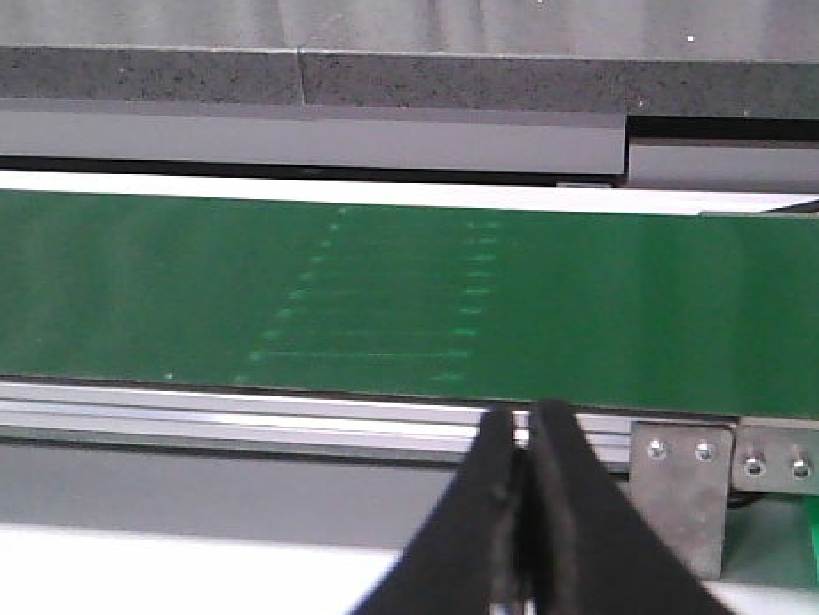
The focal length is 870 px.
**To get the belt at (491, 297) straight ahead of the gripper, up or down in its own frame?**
Down

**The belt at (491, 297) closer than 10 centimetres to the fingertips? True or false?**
False

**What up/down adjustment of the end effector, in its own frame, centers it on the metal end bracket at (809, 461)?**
Down: 9.6 centimetres

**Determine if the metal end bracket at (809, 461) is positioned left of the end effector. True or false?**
False

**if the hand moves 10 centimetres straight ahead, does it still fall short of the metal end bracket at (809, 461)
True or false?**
True

